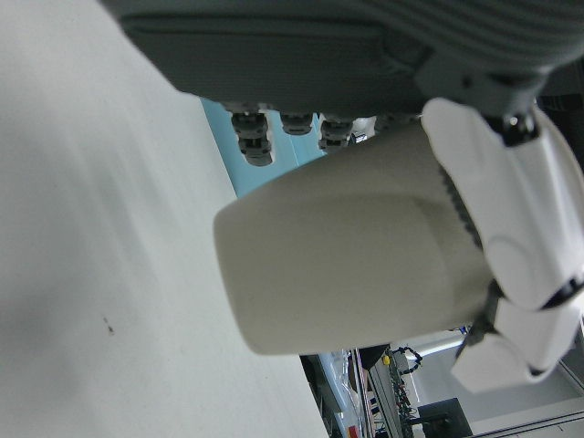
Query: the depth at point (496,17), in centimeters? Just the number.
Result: 5.8
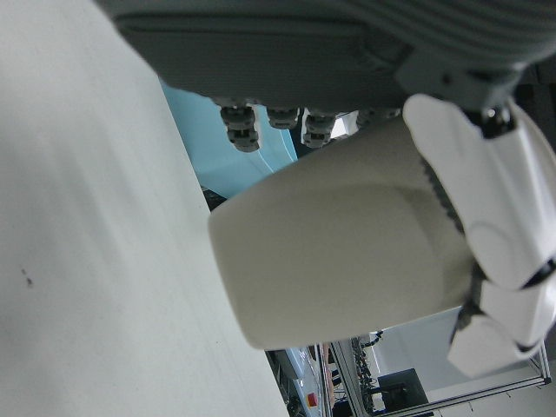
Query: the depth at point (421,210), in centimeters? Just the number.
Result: 11.0
